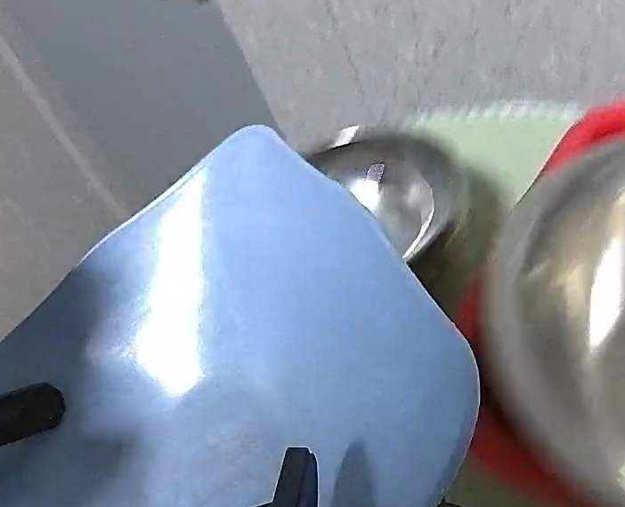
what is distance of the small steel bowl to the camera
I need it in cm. About 33 centimetres
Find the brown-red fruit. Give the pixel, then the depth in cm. No brown-red fruit in this image
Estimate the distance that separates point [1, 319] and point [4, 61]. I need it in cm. About 78 centimetres
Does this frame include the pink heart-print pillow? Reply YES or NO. NO
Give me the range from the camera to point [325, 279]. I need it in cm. About 15 centimetres
